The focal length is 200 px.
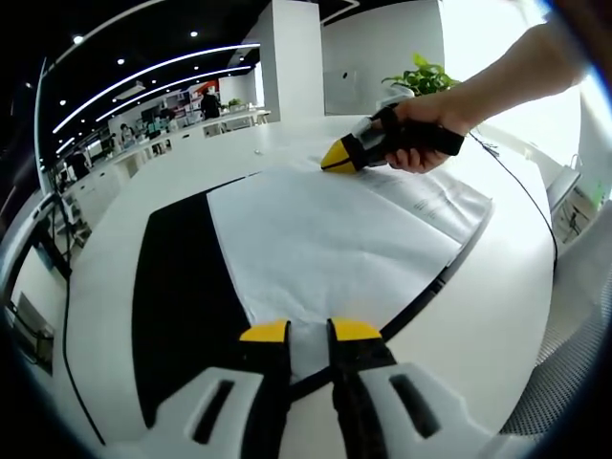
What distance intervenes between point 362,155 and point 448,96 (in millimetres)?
152

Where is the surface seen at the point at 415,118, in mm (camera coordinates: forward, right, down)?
(209, 141, -146)

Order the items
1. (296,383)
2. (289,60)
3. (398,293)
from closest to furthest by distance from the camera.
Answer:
(296,383)
(398,293)
(289,60)

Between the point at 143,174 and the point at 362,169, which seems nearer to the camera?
the point at 362,169

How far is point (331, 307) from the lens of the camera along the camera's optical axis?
0.423ft

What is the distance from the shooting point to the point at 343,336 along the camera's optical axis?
8.8 centimetres

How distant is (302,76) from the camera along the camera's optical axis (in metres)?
2.251

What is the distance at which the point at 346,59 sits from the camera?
2386 millimetres

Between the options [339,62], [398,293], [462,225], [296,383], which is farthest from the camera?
[339,62]

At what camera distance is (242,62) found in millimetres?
4516

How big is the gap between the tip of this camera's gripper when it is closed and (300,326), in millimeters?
10

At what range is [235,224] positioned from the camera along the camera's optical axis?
218 mm

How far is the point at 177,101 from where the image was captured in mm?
3234

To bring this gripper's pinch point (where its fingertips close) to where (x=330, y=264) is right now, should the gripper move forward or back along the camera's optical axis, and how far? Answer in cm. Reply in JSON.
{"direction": "forward", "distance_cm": 4.4}

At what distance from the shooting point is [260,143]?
0.543 meters

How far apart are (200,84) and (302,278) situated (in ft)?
23.181

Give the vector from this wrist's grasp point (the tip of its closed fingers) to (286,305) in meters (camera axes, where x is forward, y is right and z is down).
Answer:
(0.017, -0.019, -0.005)

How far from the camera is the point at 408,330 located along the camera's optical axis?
0.112m

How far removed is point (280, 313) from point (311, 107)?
3.098m

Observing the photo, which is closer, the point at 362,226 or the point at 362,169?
the point at 362,226

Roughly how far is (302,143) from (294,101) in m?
2.501

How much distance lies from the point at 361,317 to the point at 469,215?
0.190 meters

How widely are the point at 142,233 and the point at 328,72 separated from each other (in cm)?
382.1

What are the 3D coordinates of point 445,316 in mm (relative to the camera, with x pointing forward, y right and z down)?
(114, 102, 65)

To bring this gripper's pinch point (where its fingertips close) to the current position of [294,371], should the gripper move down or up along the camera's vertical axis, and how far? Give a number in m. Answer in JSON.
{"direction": "down", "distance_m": 0.024}

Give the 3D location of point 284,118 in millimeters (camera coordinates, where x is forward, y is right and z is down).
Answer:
(2510, -336, -1558)

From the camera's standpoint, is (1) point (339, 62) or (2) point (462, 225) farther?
(1) point (339, 62)
